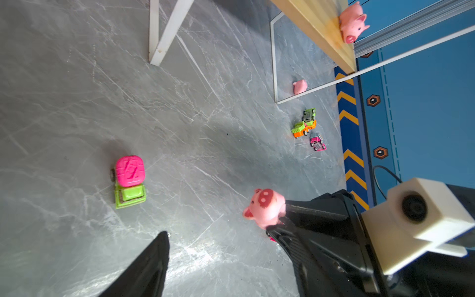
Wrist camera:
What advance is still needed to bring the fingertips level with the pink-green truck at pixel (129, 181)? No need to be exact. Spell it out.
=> seven centimetres
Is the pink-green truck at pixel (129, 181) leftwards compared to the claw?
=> yep
